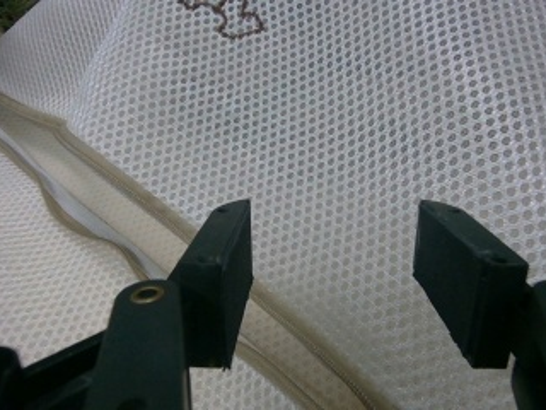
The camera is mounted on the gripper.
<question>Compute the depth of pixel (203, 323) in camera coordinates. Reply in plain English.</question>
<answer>The camera is separated from pixel (203, 323) by 73 mm.</answer>
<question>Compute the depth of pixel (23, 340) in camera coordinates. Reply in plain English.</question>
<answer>The camera is separated from pixel (23, 340) by 168 mm.</answer>
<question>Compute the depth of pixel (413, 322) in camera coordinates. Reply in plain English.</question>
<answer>The camera is separated from pixel (413, 322) by 131 mm.</answer>
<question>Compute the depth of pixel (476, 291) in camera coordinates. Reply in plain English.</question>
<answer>The camera is separated from pixel (476, 291) by 69 mm.</answer>
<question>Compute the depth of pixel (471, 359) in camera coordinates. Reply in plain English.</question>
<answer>The camera is separated from pixel (471, 359) by 71 mm.</answer>
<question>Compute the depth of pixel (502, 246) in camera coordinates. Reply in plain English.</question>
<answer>The camera is separated from pixel (502, 246) by 72 mm.</answer>
